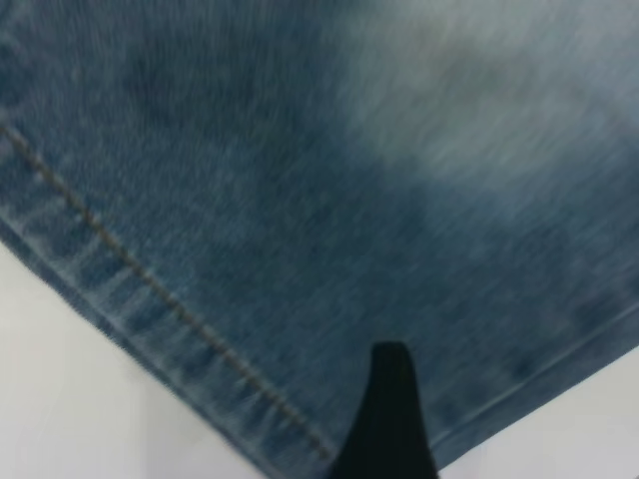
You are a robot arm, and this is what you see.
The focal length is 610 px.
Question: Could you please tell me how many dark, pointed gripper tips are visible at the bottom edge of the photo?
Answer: There is one dark gripper tip visible at the bottom edge.

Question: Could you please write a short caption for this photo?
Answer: A close-up of a faded piece of denim lying on a pale surface, with a dark gripper tip at the bottom.

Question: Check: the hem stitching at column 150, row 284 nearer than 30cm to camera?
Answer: Yes

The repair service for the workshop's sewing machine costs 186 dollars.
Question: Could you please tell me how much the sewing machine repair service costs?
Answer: 186 dollars

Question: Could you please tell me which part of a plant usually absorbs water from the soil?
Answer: The roots usually absorb water from the soil.

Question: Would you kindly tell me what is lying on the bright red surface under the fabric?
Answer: The surface under the fabric is actually pale and whitish rather than bright red, and the fabric lying on it is denim.

